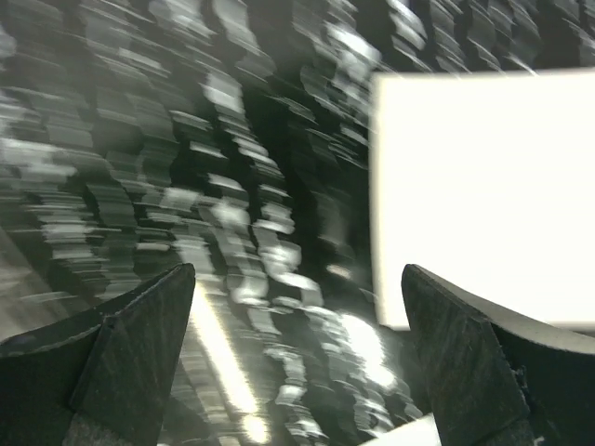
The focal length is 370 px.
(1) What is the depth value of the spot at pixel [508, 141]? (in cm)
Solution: Somewhere near 32.8 cm.
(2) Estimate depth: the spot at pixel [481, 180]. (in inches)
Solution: 13.0 in or so.
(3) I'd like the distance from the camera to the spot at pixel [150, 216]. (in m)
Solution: Roughly 0.331 m.
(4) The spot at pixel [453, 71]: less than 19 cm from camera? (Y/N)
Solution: N.
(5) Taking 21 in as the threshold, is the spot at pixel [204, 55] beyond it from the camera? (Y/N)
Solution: N.
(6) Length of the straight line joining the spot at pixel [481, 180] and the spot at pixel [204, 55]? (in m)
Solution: Roughly 0.275 m in a straight line.
